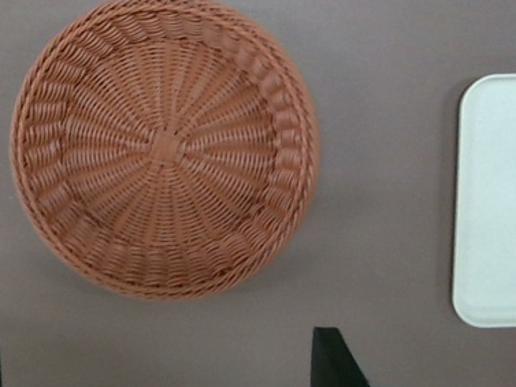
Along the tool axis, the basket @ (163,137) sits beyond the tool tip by 15.2 in.
